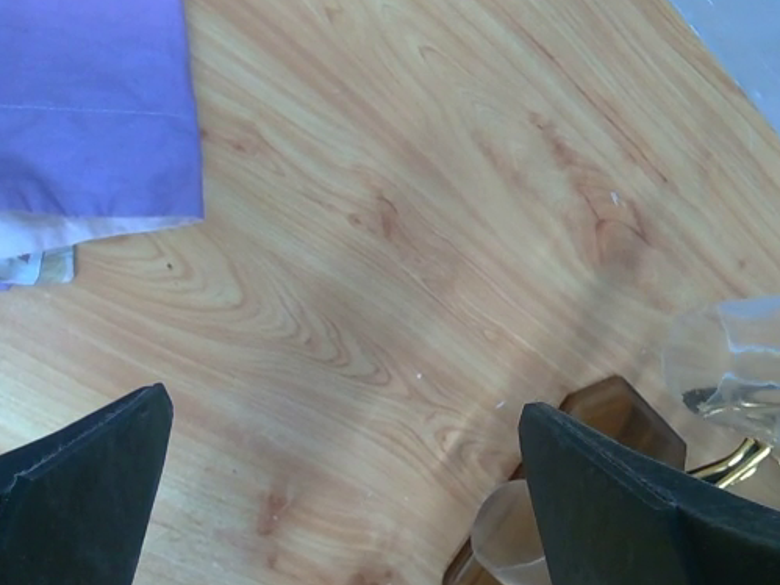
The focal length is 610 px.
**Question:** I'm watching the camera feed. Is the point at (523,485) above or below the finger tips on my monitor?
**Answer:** below

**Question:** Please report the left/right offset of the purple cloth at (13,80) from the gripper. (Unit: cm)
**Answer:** left by 14.0 cm

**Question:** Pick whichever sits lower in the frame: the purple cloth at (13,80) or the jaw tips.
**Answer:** the jaw tips

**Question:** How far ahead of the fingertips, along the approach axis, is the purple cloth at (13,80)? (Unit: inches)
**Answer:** about 6.2 in

